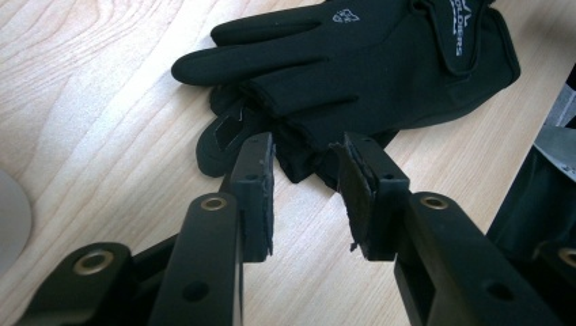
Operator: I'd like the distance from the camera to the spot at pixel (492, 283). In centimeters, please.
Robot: about 5.2 centimeters
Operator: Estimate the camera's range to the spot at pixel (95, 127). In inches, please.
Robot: about 5.8 inches
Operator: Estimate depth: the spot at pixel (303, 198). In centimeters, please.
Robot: about 17.5 centimeters
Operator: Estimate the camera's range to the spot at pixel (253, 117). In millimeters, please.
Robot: about 159 millimeters
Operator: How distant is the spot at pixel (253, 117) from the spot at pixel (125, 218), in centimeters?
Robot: about 8.2 centimeters
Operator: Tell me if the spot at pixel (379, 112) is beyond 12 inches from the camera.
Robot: no
